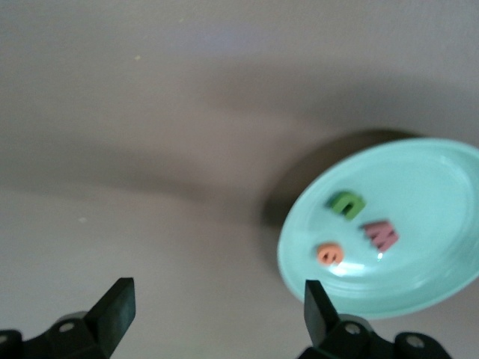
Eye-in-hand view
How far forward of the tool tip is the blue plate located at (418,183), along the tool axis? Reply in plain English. 3.3 inches from the fingertips.
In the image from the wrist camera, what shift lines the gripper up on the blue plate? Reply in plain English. Jog 6.4 inches to the right and 1.9 inches up.
